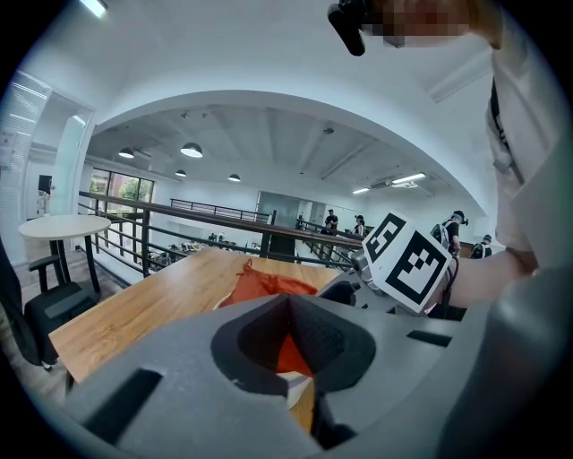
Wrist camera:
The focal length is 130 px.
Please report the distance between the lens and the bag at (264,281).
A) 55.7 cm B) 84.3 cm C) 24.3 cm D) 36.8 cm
C
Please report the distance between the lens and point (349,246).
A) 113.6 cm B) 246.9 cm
A
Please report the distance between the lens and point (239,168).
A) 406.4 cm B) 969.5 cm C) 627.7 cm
C
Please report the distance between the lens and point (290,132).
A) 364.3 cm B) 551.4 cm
A
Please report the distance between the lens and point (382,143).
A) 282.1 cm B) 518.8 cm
A
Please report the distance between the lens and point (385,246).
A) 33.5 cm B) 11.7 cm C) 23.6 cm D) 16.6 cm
B
